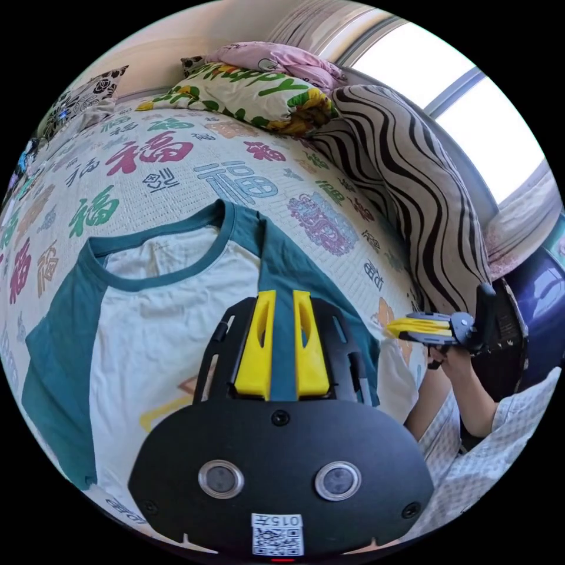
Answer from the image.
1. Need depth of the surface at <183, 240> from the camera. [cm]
18.4 cm.
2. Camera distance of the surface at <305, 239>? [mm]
282 mm.
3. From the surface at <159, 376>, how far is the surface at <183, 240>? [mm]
161 mm.
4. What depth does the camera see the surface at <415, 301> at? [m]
0.411 m.
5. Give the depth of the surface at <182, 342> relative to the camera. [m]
0.145 m.
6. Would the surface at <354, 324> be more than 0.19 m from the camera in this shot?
Yes.
